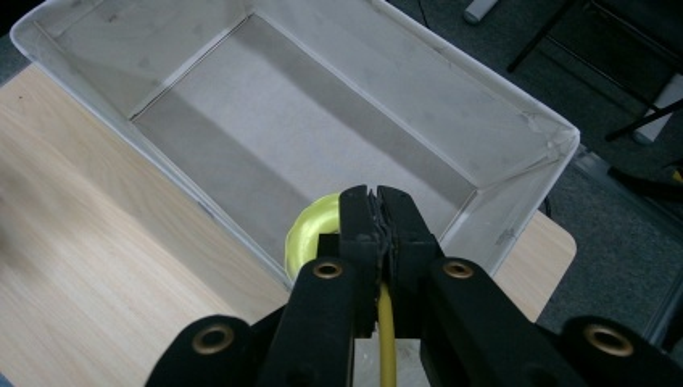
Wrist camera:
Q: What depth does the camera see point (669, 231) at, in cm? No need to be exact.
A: That's 115 cm.
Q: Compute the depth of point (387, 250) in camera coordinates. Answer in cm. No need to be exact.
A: 9 cm, roughly.
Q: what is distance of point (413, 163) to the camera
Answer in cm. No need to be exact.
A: 51 cm or so.
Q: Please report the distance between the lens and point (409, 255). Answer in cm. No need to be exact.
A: Close to 8 cm.
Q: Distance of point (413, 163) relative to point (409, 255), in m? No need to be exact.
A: They're about 0.44 m apart.
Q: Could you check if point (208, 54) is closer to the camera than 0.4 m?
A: no
